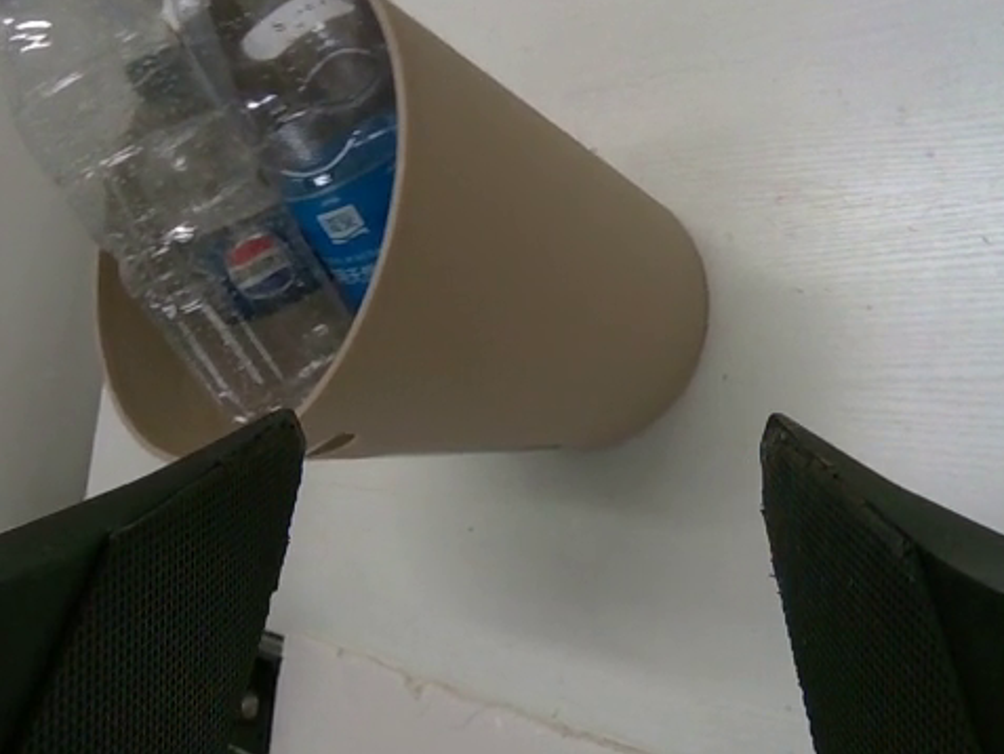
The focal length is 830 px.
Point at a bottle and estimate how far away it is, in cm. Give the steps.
Pixel: (123, 118)
Edges: (66, 192), (211, 90)
Apparent size = √((211 − 66)² + (192 − 90)²) = 177 px
Actual size ≈ 5.9 cm
Distance from the camera = focal length × actual size / apparent size = 830 × 5.9 / 177 = 27.7 cm
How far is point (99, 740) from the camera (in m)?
0.086
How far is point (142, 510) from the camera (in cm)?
9.7
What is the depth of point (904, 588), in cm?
8.4
